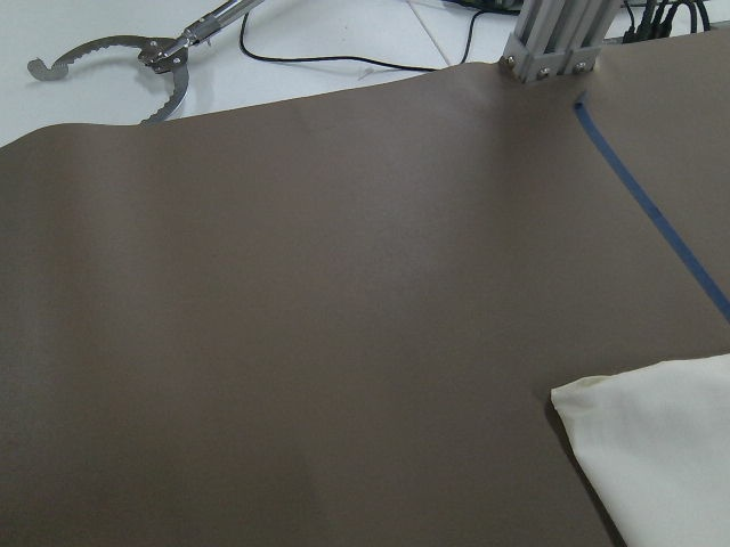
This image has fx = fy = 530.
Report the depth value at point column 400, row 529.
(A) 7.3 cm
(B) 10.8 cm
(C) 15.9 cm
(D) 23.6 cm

D

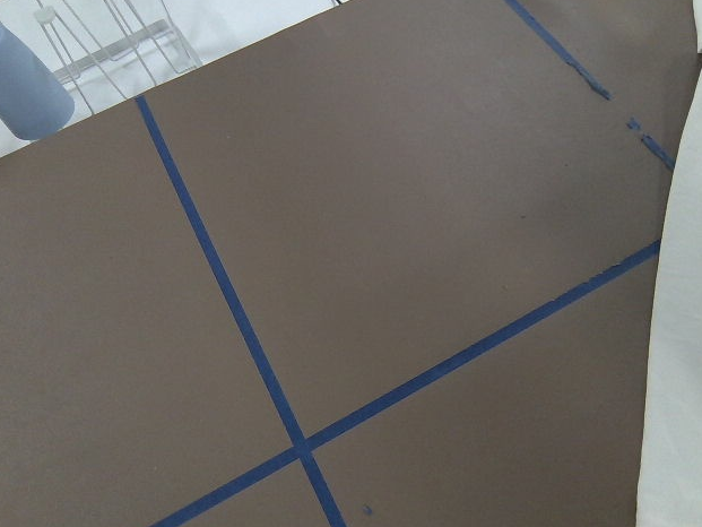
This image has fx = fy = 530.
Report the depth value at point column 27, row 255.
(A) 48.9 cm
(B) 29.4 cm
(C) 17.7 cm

A

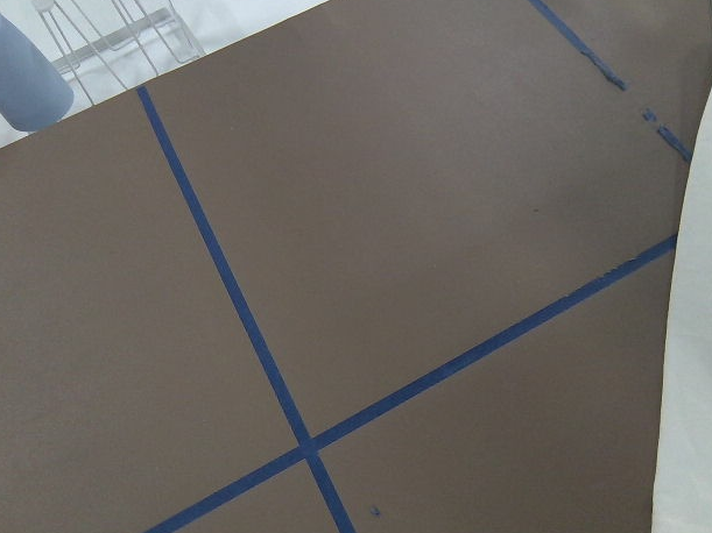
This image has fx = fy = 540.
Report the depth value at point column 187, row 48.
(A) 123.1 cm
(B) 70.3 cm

B

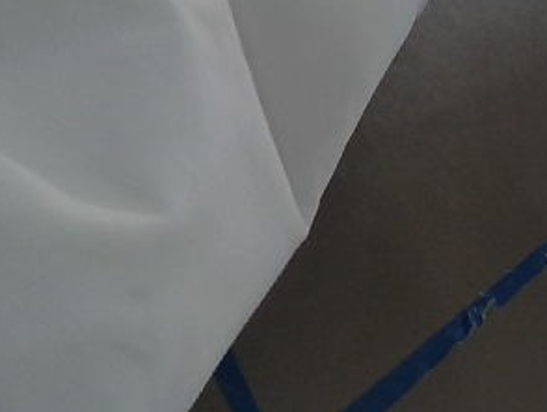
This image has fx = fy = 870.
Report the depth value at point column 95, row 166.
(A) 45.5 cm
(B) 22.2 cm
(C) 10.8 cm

B

